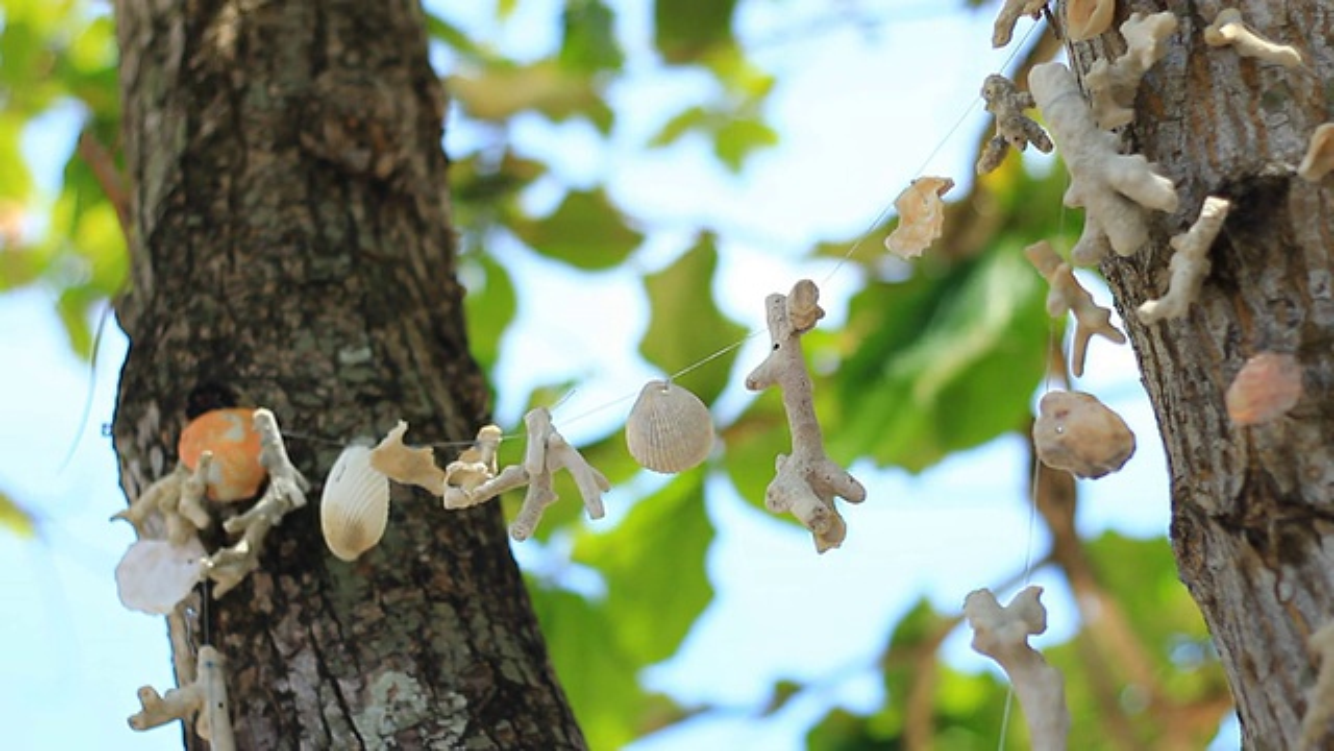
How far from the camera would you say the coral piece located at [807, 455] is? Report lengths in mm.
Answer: 831 millimetres.
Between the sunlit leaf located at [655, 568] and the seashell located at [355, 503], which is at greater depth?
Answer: The sunlit leaf.
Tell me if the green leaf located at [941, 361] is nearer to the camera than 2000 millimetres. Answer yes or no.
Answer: Yes.
